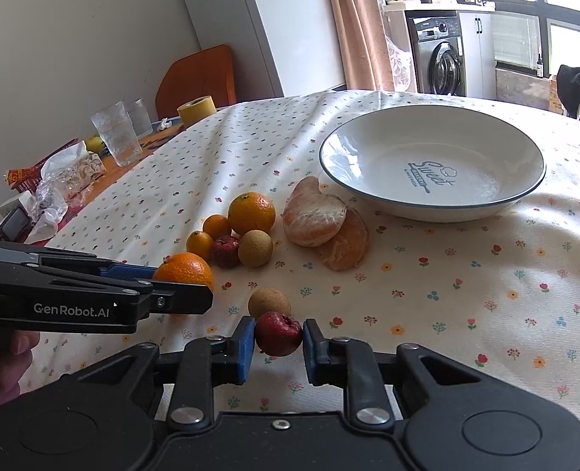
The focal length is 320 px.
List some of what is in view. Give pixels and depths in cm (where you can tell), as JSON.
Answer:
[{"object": "small dark-red fruit", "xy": [278, 333], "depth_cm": 12.4}, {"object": "rough tan round fruit", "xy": [268, 302], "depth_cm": 18.1}, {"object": "glossy white bowl", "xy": [361, 189]}]

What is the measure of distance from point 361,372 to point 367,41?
4.499 ft

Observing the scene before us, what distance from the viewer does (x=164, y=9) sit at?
43.61 inches

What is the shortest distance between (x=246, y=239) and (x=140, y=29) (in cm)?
142.9

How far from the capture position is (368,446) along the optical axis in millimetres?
46

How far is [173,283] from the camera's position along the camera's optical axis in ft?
0.547

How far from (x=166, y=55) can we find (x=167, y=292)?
146.6 cm

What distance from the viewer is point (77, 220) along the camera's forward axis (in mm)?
410

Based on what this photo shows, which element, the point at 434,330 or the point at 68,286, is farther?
the point at 434,330

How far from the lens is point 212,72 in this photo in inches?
44.19

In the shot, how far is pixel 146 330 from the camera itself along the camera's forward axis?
21.0 centimetres

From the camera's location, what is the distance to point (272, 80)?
1060 mm

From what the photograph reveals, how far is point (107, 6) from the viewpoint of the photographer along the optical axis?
0.947 metres

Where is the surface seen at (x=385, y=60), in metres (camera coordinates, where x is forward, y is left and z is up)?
(1.185, -0.419, 0.763)

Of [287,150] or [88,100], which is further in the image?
[88,100]

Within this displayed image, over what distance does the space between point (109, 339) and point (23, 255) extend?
98 millimetres

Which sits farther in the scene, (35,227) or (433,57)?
(433,57)

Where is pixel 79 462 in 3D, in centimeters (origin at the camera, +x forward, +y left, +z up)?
(3.4, 3.6, -3.8)
